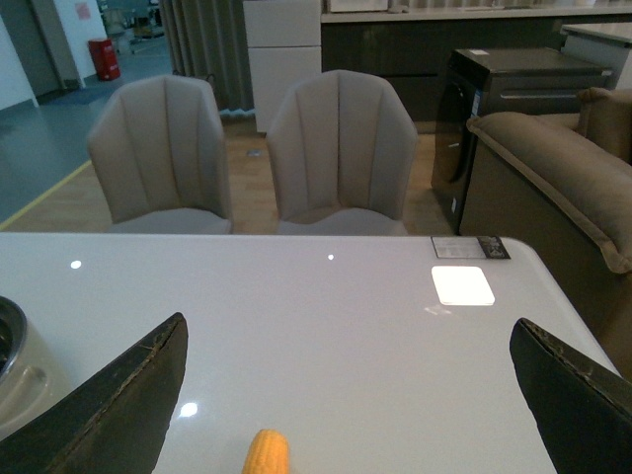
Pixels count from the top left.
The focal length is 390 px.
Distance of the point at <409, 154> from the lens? 1.144 m
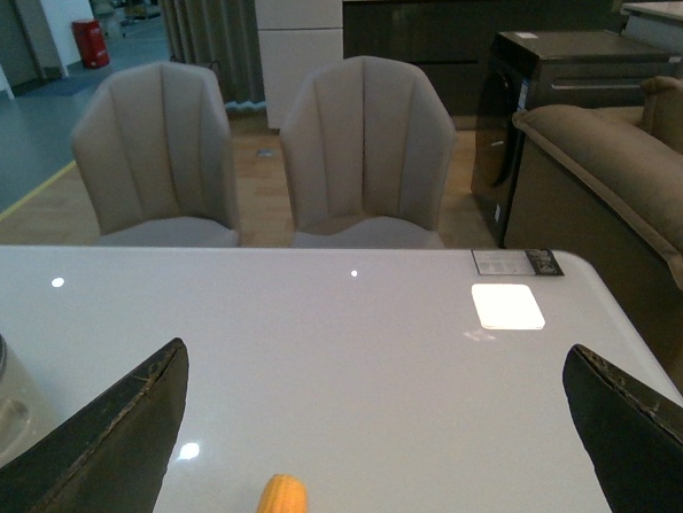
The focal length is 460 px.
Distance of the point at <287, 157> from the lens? 1.164 m
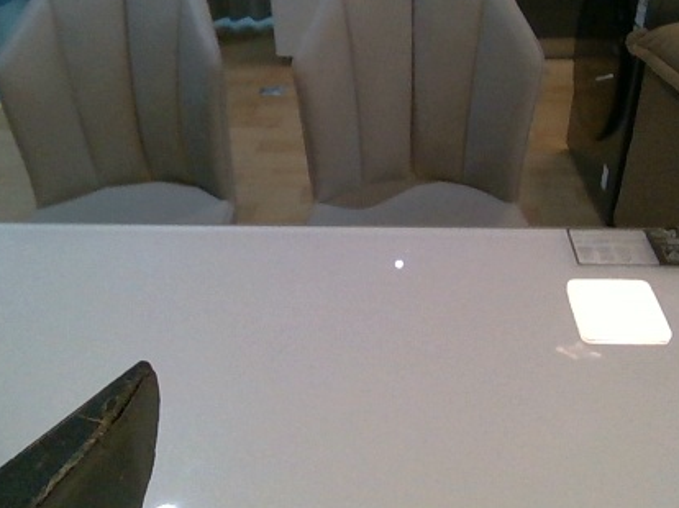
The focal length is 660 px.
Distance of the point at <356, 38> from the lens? 1.169 m
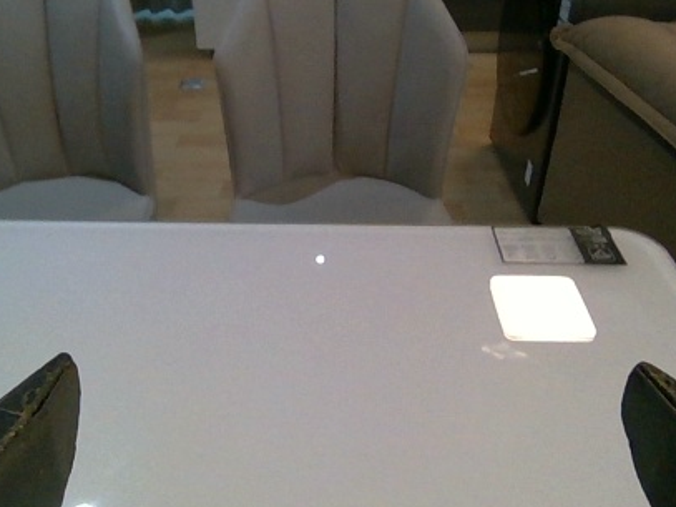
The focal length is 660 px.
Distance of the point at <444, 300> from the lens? 0.703 m
